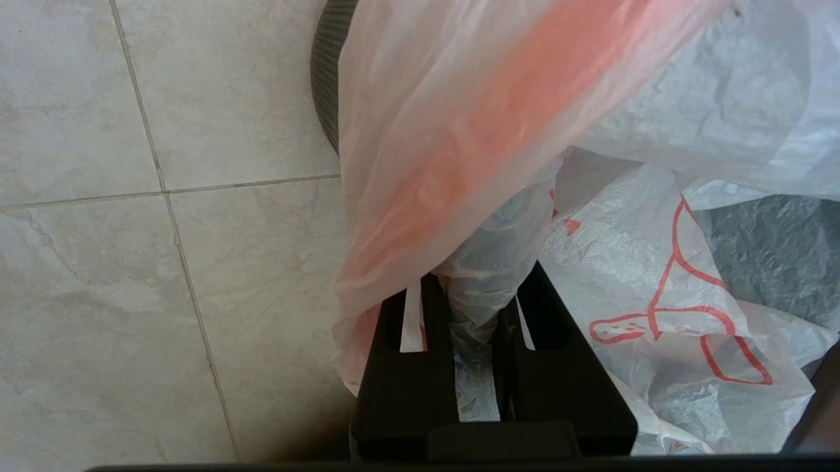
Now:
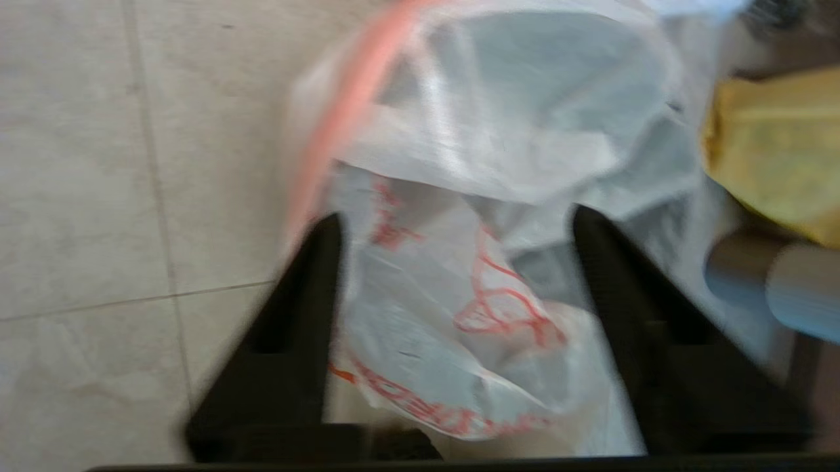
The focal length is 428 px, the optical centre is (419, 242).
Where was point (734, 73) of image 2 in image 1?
out of view
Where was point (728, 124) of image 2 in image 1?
out of view
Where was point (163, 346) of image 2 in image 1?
[157, 252]
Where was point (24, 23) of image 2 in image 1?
out of view
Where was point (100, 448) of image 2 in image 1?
[99, 359]
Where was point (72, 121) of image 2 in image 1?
out of view
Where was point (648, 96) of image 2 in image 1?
out of view
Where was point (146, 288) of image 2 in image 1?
[127, 180]
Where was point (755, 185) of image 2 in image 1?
out of view
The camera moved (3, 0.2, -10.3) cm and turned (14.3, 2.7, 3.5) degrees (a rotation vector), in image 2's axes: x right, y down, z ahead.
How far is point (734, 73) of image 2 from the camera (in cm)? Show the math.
Same point in image 1: out of view, so can't triangulate
Depth by eye ≈ 67.8 cm
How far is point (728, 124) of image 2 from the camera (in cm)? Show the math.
Same point in image 1: out of view, so can't triangulate
Depth by eye ≈ 64.8 cm
